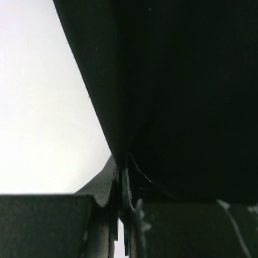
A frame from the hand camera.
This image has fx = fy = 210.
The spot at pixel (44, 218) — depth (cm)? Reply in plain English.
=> It's 3.1 cm away.
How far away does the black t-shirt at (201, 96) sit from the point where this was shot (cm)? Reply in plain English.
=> The camera is 18.4 cm from the black t-shirt at (201, 96).
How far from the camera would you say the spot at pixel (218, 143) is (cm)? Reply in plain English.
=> Estimated at 19.5 cm.
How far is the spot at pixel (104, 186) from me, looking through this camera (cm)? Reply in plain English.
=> Estimated at 8.6 cm.
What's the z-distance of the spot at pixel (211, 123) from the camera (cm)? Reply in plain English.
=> Approximately 19.0 cm.
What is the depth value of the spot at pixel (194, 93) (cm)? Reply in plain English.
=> Approximately 18.4 cm.
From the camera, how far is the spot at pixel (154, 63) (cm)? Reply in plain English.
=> Maybe 17.4 cm.
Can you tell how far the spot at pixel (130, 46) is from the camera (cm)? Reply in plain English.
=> The camera is 16.7 cm from the spot at pixel (130, 46).
